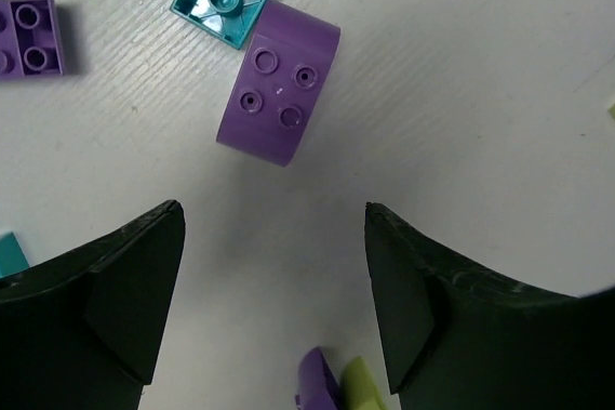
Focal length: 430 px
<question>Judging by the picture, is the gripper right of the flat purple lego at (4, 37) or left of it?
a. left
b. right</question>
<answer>b. right</answer>
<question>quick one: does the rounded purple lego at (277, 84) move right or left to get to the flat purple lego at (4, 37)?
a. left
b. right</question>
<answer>a. left</answer>
